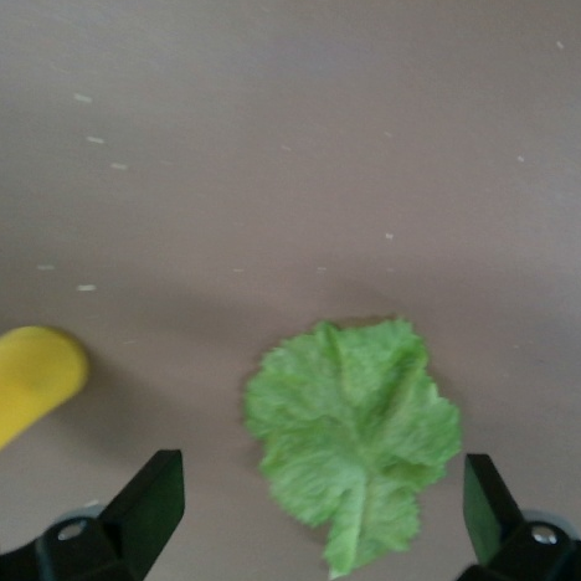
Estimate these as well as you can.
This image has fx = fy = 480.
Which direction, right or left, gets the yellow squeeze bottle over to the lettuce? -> right
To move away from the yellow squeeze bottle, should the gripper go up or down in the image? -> down
